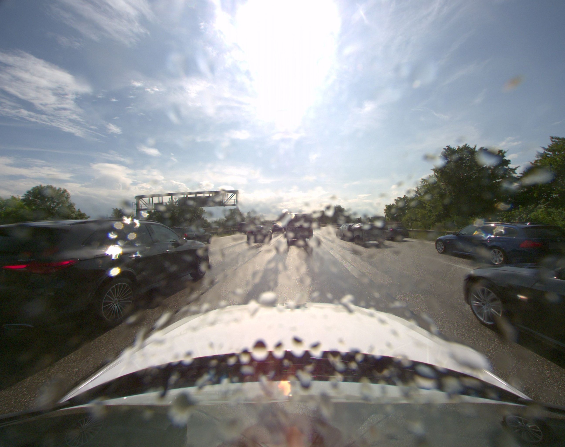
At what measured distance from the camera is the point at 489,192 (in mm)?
17327

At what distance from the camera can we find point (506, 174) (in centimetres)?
1769

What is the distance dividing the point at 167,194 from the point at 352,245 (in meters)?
39.4

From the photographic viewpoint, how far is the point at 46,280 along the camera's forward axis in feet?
7.97

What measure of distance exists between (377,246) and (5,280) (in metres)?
13.7

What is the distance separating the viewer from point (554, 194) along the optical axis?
13151 millimetres

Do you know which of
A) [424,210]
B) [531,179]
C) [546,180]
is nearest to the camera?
[546,180]

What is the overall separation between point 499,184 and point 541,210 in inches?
368

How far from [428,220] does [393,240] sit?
9211mm

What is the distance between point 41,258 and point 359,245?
1343 cm

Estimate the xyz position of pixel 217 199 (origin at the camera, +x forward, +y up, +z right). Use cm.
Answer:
(4120, 443, -1341)

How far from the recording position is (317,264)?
7740 mm

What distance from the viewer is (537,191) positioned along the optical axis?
46.3 feet

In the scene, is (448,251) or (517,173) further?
(517,173)

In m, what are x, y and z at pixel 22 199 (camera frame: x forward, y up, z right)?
(36.80, 3.84, -45.86)

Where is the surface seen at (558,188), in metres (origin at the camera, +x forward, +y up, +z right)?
(12.99, 2.03, 16.71)

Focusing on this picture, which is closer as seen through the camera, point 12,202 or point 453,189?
point 453,189

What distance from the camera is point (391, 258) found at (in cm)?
862

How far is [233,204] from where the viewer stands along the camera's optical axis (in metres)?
40.0

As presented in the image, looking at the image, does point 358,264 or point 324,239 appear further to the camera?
point 324,239

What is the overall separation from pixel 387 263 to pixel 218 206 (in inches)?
1462

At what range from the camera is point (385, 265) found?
718 cm

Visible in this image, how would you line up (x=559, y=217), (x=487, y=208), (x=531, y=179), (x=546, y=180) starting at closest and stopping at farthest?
(x=559, y=217) → (x=546, y=180) → (x=531, y=179) → (x=487, y=208)
